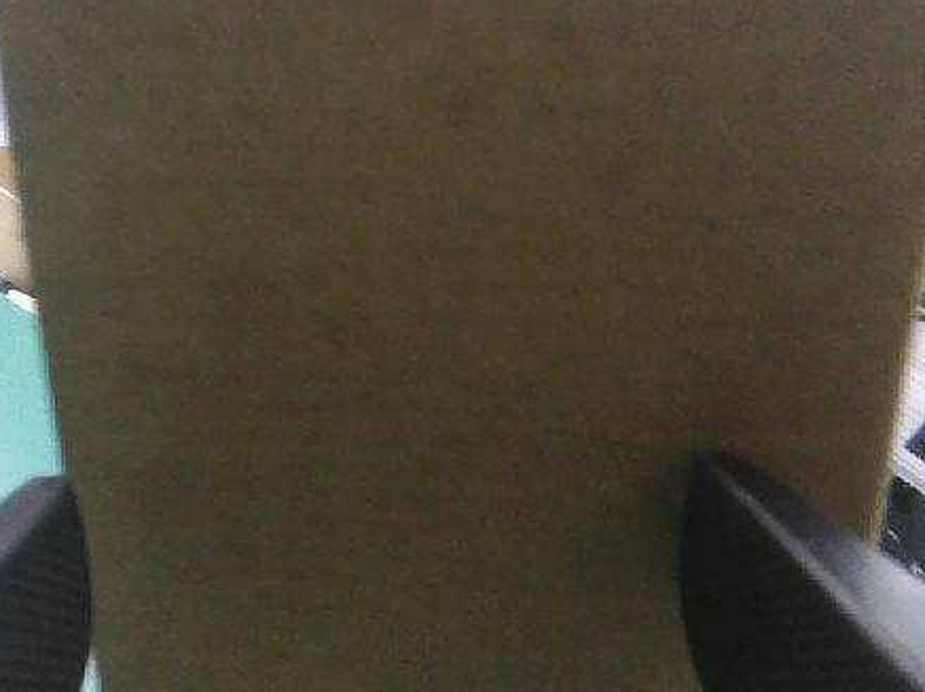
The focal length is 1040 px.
The lateral shift required before the jaws line up with the flat board at (x=490, y=278) is 1.1 centimeters to the right.
The flat board at (x=490, y=278) has a depth from the camera of 11.2 centimeters.
In the eye-in-hand camera, the up/down gap between the gripper's aim and the flat board at (x=490, y=278) is 3.1 centimeters up.
